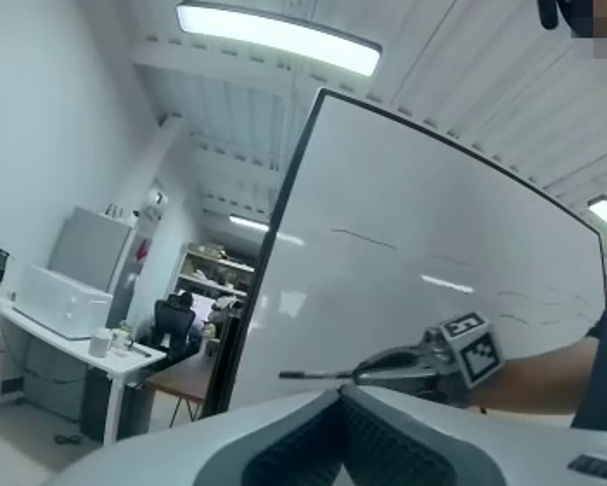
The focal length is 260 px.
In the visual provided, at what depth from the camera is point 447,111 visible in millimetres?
1670

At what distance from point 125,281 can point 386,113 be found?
6.677 feet

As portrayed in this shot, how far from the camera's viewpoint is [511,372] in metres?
0.257

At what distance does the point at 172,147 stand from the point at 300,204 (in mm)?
2666

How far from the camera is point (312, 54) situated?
1.237 meters

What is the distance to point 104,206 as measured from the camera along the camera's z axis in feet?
7.004

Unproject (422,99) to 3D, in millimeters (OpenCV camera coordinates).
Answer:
(845, -1073, 1660)

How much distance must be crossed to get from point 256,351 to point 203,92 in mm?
2533

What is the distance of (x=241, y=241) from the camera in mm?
3635

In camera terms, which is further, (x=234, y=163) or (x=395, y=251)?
(x=234, y=163)

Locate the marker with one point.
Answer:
[310, 376]

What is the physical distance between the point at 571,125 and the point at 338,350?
91.13 inches

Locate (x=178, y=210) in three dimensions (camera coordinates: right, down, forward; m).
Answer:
(-1.559, -0.413, 3.179)

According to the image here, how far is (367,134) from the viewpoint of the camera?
1.876 ft

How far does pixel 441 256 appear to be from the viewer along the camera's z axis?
1.682ft

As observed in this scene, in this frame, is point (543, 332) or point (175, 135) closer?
point (543, 332)

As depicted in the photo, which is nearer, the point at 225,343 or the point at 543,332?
the point at 225,343

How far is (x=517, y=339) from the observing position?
48.1 cm
